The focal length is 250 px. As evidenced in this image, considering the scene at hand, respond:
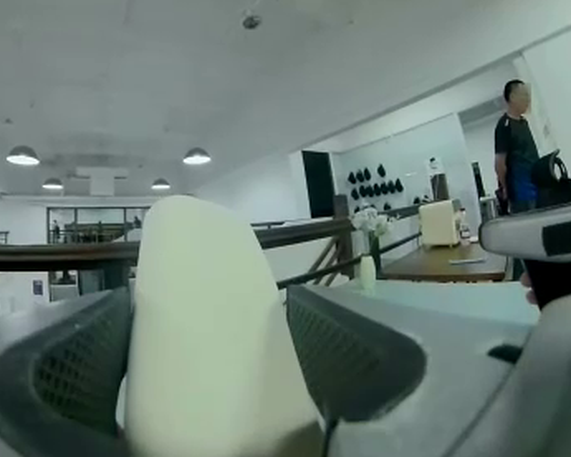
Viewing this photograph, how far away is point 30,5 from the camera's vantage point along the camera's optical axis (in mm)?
919

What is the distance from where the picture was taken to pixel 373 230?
3.187 ft

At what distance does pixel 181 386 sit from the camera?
75 millimetres

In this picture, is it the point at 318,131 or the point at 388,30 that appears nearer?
the point at 388,30

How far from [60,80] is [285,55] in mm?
3364

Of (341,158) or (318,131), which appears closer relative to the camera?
(318,131)

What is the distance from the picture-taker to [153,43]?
2184mm

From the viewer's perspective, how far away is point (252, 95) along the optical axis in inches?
157.66

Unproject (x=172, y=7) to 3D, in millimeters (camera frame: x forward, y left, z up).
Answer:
(1795, 1057, 2350)

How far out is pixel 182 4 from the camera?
180.9 centimetres

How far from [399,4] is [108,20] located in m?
3.38

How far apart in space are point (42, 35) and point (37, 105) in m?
1.49

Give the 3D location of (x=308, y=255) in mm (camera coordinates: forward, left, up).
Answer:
(3153, -280, -328)

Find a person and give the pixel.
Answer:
[518, 146]

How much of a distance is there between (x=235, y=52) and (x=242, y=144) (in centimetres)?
184.6

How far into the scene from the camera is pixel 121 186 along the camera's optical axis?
518.5cm

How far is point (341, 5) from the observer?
2.46 m

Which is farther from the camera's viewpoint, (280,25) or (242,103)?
(242,103)
